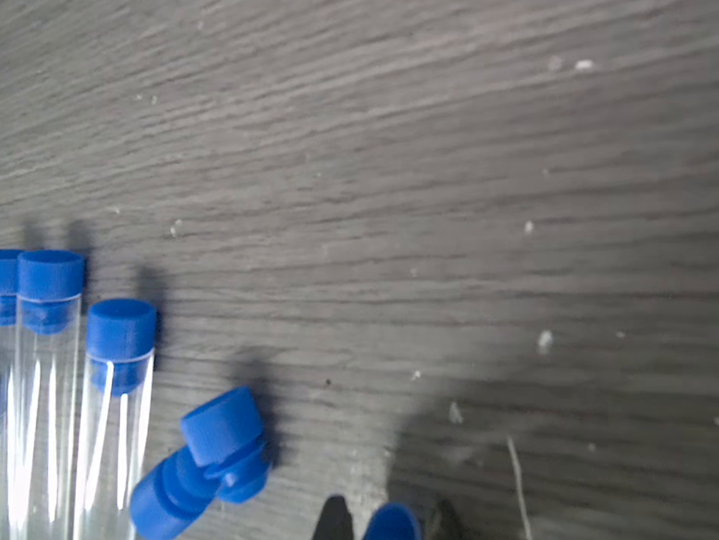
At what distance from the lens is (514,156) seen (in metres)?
0.083

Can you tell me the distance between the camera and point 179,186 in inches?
5.22

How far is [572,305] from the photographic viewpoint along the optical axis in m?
0.081

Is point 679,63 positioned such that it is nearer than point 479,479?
Yes

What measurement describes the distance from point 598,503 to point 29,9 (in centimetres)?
19.5

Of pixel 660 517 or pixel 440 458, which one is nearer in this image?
pixel 660 517

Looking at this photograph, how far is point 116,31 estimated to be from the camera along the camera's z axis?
14.0cm

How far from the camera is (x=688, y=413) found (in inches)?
2.90

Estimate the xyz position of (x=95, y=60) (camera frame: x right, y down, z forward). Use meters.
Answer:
(-0.072, -0.054, 0.147)

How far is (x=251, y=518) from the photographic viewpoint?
0.134 metres

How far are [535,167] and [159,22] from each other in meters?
0.100

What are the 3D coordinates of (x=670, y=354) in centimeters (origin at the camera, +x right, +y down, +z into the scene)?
(4.6, 1.2, 7.4)

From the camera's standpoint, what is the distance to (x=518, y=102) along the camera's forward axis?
8.1cm

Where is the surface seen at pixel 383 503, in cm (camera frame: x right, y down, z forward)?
(0.5, 4.4, 11.0)

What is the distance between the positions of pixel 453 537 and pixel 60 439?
0.459 feet

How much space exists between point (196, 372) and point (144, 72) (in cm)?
7.2

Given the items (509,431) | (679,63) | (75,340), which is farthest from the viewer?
(75,340)

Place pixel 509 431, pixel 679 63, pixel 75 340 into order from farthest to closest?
pixel 75 340 → pixel 509 431 → pixel 679 63

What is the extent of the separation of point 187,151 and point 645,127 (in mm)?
102

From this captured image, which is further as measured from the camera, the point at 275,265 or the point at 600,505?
the point at 275,265

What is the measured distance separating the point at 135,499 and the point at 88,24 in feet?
0.381

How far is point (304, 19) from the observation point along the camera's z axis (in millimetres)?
104

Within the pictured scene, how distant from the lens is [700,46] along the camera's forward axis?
0.066 metres
